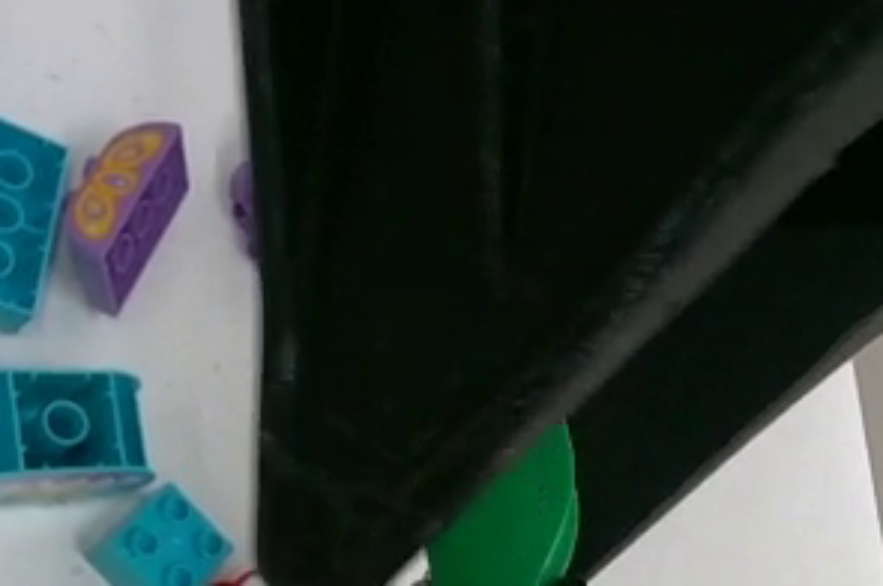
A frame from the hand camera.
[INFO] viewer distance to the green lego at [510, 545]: 13 cm
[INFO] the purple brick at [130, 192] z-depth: 38 cm
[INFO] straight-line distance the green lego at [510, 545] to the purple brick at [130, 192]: 30 cm
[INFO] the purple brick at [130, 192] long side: 6 cm
